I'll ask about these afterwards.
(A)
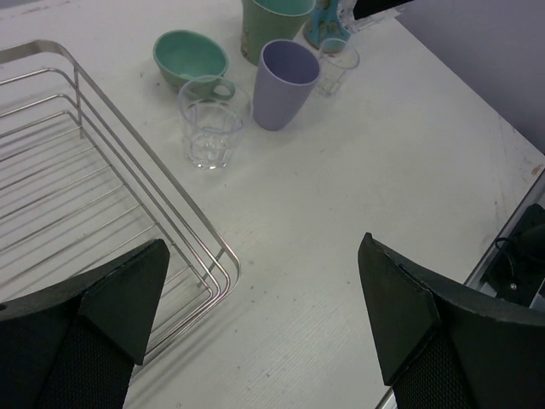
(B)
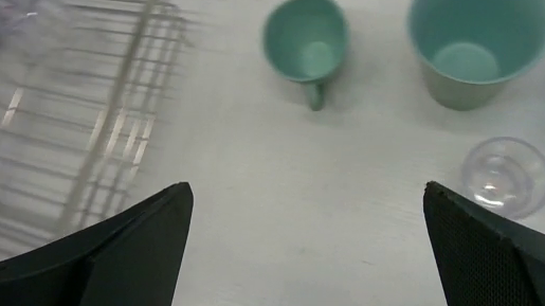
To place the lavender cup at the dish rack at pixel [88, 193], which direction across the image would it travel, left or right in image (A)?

left

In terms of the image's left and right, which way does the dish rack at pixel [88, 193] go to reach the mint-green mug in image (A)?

right

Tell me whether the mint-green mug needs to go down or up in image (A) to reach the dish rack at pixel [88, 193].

down

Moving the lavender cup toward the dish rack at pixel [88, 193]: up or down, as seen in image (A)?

down

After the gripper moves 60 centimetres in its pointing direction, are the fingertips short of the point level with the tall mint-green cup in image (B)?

no

